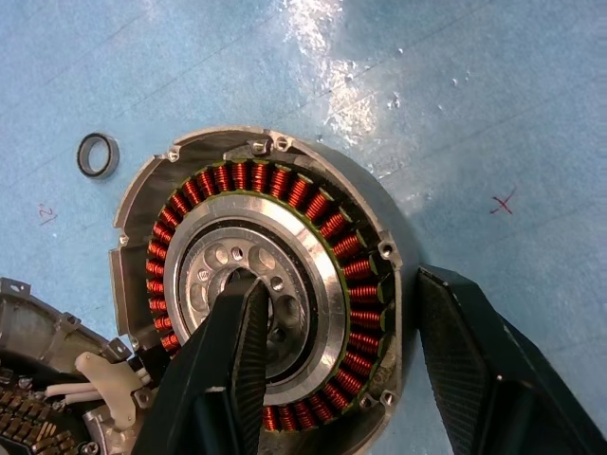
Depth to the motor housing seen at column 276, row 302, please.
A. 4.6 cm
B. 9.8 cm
B

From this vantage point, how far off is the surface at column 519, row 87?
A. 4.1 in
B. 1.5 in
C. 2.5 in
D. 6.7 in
A

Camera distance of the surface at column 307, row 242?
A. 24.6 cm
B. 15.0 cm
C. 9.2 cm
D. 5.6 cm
C

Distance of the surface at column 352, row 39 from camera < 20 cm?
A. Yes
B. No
A

